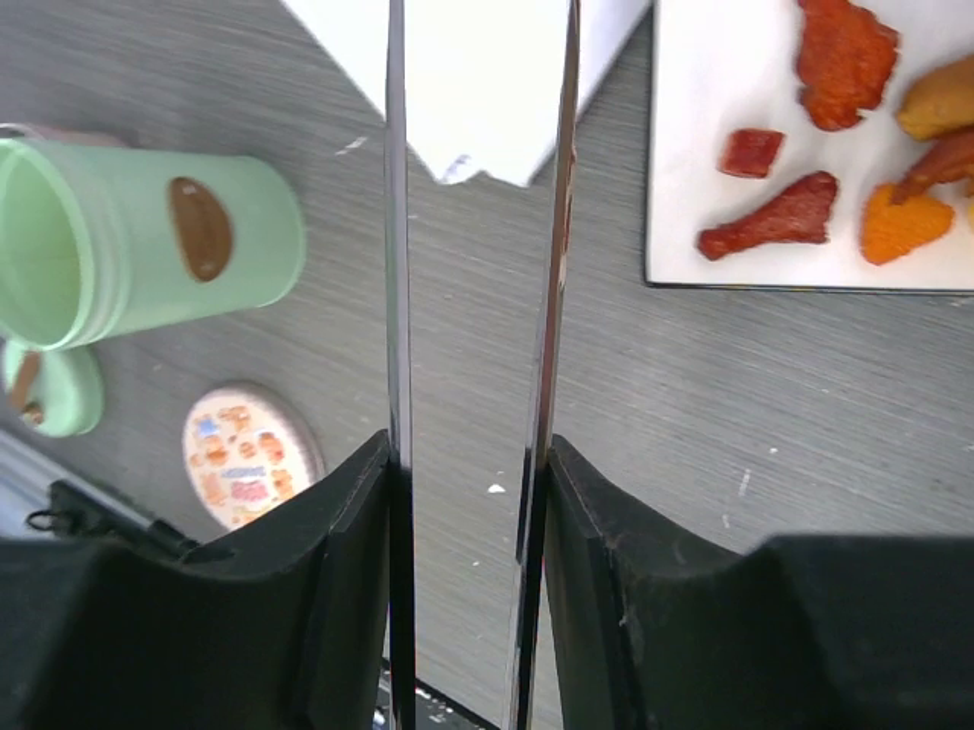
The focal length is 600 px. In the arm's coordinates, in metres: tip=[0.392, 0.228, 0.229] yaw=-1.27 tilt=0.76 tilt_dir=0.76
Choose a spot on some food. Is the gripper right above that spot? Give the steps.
Food: at (846, 57)
Going straight down, the gripper lands at: (621, 333)
Offset right in the image ≈ 0.093 m
Offset up in the image ≈ 0.125 m
Image right, in the arm's axes = (cos(yaw), sin(yaw)) = (cos(-1.27), sin(-1.27)) = (0.296, -0.955)
Image up, in the arm's axes = (-sin(yaw), cos(yaw)) = (0.955, 0.296)
Move = offset right · image right + offset up · image up = 0.093 · (0.296, -0.955) + 0.125 · (0.955, 0.296) = (0.147, -0.052) m
Goal = tip + move = (0.392, 0.228) + (0.147, -0.052) = (0.539, 0.176) m
Distance to move = √(0.147² + (-0.052)²) = 0.156 m
Lined up (within 0.02 m)? 0.156 ≥ 0.02, so no
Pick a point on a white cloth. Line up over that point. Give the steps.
White cloth: at (484, 61)
Going straight down, the gripper lands at: (621, 333)
Offset right in the image ≈ -0.074 m
Offset up in the image ≈ 0.146 m
Image right, in the arm's axes = (cos(yaw), sin(yaw)) = (cos(-1.27), sin(-1.27)) = (0.296, -0.955)
Image up, in the arm's axes = (-sin(yaw), cos(yaw)) = (0.955, 0.296)
Move = offset right · image right + offset up · image up = -0.074 · (0.296, -0.955) + 0.146 · (0.955, 0.296) = (0.118, 0.114) m
Goal = tip + move = (0.392, 0.228) + (0.118, 0.114) = (0.510, 0.342) m
Distance to move = √(0.118² + 0.114²) = 0.164 m
Lined up to begin with (within 0.02 m)? 0.164 ≥ 0.02, so no
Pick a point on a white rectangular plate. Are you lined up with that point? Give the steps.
White rectangular plate: at (725, 79)
Going straight down, the gripper lands at: (621, 333)
Offset right in the image ≈ 0.047 m
Offset up in the image ≈ 0.125 m
Image right, in the arm's axes = (cos(yaw), sin(yaw)) = (cos(-1.27), sin(-1.27)) = (0.296, -0.955)
Image up, in the arm's axes = (-sin(yaw), cos(yaw)) = (0.955, 0.296)
Move = offset right · image right + offset up · image up = 0.047 · (0.296, -0.955) + 0.125 · (0.955, 0.296) = (0.133, -0.008) m
Goal = tip + move = (0.392, 0.228) + (0.133, -0.008) = (0.525, 0.220) m
Distance to move = √(0.133² + (-0.008)²) = 0.133 m
Lined up (within 0.02 m)? 0.133 ≥ 0.02, so no
